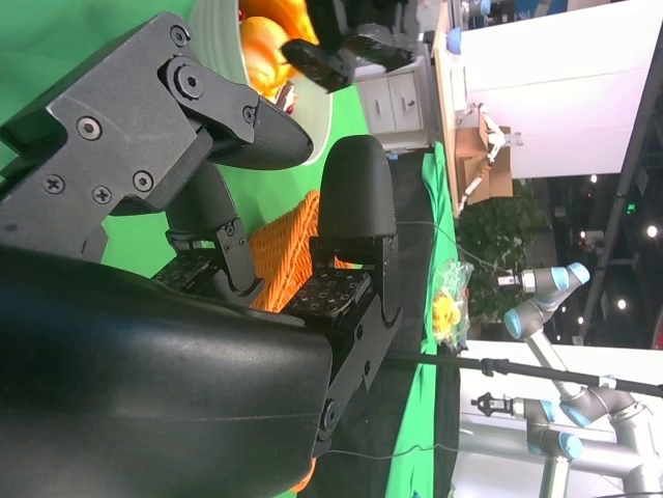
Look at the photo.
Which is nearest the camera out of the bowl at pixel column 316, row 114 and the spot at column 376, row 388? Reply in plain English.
Of the two, the bowl at pixel column 316, row 114 and the spot at column 376, row 388, the one nearest the camera is the bowl at pixel column 316, row 114.
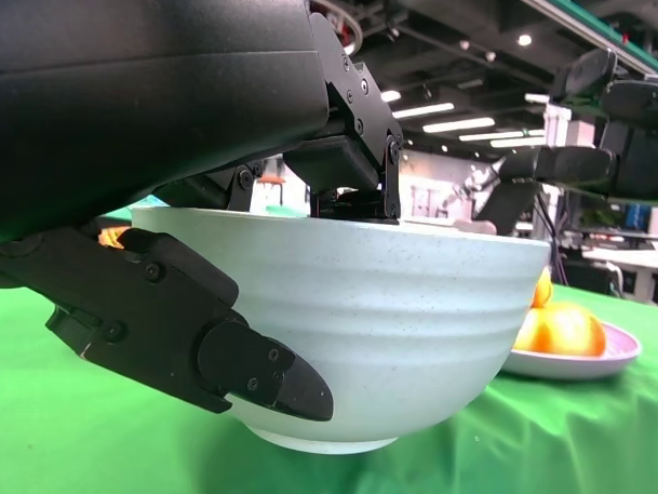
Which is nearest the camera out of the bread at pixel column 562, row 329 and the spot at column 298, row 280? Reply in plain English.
Of the two, the bread at pixel column 562, row 329 and the spot at column 298, row 280, the one nearest the camera is the spot at column 298, row 280.
